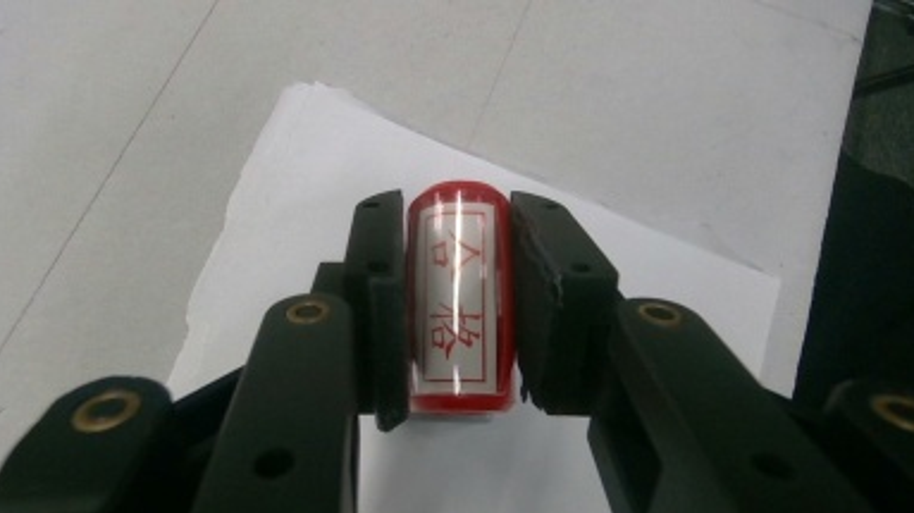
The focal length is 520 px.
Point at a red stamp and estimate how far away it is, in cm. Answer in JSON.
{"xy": [459, 313], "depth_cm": 10.2}
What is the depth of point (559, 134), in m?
0.16
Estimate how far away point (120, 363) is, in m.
0.13
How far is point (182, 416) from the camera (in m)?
0.07
